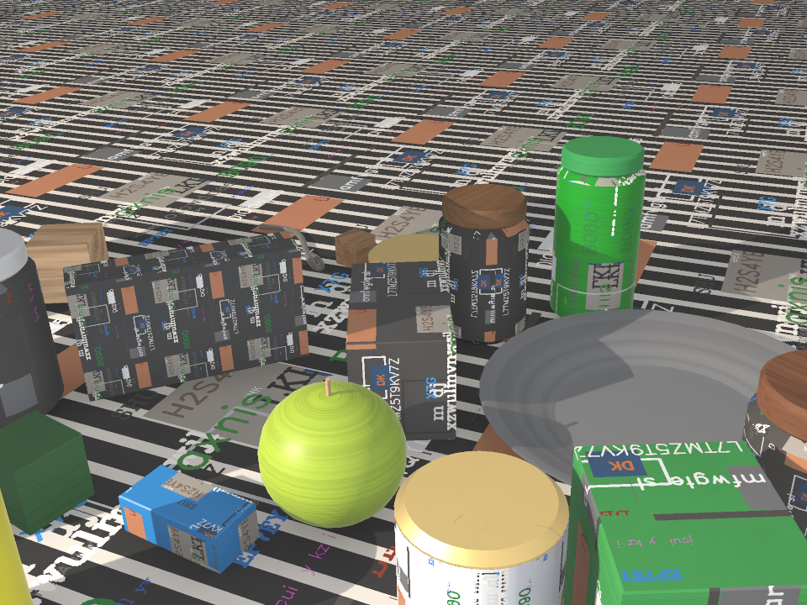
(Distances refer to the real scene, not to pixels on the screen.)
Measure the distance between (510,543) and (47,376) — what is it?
40.4cm

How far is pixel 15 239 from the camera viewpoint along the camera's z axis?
1.903 feet

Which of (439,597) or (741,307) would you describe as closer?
(439,597)

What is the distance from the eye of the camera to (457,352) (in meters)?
0.68

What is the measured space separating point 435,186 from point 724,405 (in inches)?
19.85

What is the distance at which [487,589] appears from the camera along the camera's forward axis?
0.31 m

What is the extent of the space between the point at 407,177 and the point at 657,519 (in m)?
0.77

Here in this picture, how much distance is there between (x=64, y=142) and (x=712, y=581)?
1134 mm

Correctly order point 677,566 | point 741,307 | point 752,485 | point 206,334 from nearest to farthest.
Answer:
1. point 677,566
2. point 752,485
3. point 206,334
4. point 741,307

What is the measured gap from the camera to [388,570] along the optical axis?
0.47 m

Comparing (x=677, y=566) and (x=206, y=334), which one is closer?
(x=677, y=566)

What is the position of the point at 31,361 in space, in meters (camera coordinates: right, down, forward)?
(-0.246, 0.039, 0.584)

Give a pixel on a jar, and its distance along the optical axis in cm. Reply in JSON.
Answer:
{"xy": [485, 260], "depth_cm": 64.6}

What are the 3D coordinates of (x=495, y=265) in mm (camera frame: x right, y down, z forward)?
(68, -27, 648)

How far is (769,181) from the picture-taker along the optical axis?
100.5cm

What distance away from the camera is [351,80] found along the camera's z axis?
59.91 inches

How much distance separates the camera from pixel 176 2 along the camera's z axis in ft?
7.99

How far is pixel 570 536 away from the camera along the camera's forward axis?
0.38m
